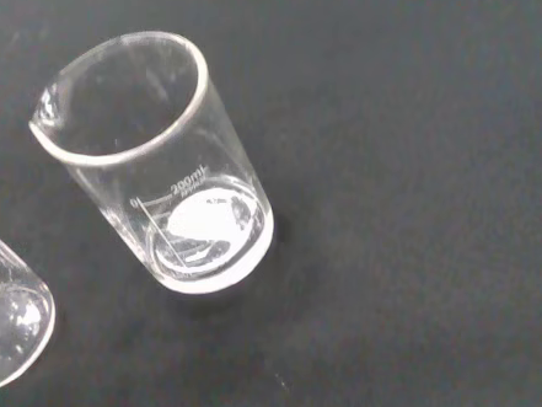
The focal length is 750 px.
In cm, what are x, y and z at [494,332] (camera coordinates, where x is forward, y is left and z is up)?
(28.5, -8.6, -5.0)

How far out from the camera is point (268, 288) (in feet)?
1.071

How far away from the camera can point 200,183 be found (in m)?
0.288

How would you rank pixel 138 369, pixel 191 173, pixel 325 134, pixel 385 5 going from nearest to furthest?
pixel 191 173 < pixel 138 369 < pixel 325 134 < pixel 385 5

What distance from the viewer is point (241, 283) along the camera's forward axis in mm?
332

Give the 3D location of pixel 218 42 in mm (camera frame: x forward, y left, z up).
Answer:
(444, 31, 94)

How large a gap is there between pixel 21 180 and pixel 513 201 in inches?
10.17

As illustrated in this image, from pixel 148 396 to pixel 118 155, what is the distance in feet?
0.351

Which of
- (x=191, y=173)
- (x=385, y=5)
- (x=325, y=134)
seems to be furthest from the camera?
(x=385, y=5)

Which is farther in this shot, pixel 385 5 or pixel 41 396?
pixel 385 5

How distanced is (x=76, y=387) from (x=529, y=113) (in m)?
0.236

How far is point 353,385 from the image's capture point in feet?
0.943

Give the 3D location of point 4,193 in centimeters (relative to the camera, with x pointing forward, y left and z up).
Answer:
(41.4, 14.3, 0.5)

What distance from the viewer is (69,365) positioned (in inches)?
13.04

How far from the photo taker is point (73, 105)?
0.988 feet

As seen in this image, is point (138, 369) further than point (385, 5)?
No

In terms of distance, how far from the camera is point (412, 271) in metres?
0.312

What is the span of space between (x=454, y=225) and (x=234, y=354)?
0.356 feet

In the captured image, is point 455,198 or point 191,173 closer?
point 191,173

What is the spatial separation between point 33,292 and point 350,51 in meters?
0.203

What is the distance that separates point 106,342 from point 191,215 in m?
0.079

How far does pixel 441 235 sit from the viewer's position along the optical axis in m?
0.318

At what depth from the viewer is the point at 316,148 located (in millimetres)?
370
